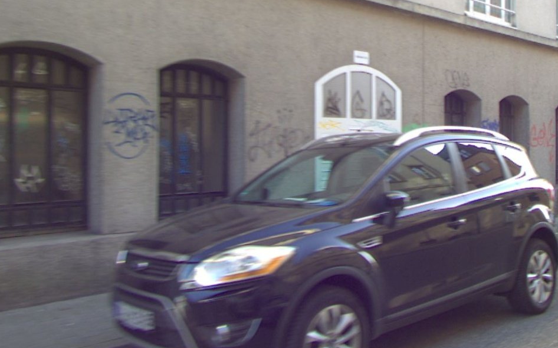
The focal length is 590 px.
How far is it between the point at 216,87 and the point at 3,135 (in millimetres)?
2521

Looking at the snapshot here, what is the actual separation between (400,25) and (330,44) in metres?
1.53

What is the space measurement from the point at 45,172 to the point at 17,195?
31cm

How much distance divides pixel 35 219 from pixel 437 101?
615 centimetres

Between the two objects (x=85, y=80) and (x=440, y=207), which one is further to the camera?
(x=85, y=80)

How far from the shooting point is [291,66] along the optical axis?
742 cm

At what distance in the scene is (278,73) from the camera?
730 centimetres

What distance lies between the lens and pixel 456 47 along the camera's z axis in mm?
9593

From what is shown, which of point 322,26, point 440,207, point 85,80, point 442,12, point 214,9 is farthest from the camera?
point 442,12

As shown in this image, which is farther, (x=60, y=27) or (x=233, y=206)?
(x=60, y=27)

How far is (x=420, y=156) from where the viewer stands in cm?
489

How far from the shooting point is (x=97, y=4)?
19.4 feet

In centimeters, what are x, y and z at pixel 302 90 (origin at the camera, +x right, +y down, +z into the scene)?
(32, -105, 757)

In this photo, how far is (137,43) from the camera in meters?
6.20

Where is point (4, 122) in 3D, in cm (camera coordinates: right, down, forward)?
(-259, -48, 585)

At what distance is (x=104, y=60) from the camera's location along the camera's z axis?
19.6 ft

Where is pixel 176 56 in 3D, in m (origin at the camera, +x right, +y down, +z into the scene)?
(-1.10, -1.24, 6.48)

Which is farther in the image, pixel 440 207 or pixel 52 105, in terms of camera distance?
pixel 52 105

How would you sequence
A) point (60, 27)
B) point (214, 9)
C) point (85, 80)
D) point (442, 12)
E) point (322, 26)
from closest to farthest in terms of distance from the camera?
point (60, 27)
point (85, 80)
point (214, 9)
point (322, 26)
point (442, 12)

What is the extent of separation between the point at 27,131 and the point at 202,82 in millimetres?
2020

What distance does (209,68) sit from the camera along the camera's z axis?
23.4ft

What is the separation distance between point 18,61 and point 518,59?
28.7ft

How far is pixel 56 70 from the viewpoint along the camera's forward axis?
6.11 metres
